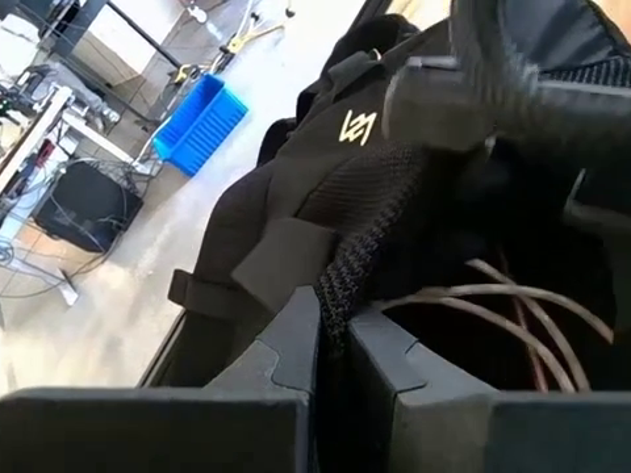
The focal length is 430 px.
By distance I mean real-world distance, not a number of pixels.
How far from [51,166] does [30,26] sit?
874mm

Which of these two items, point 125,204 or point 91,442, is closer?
point 91,442

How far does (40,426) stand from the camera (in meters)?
0.033

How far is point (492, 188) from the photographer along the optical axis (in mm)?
161

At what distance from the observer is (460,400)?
41mm

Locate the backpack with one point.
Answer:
(381, 250)

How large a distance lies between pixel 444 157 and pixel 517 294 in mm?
67

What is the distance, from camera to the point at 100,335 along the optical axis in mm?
2090

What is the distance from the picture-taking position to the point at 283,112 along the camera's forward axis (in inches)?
87.41

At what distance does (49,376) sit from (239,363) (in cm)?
266.9

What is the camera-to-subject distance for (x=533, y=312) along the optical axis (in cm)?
16.4

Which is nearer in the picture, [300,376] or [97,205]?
[300,376]

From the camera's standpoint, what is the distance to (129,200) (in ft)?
8.819

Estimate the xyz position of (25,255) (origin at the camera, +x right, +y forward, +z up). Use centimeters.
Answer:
(-205.8, 283.0, -13.4)

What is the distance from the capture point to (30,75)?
8.910ft

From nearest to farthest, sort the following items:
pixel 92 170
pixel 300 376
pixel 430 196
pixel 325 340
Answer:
1. pixel 300 376
2. pixel 325 340
3. pixel 430 196
4. pixel 92 170

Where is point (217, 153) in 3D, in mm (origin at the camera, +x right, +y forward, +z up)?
(-576, 2445, 487)

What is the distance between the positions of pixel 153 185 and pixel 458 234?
9.502 feet
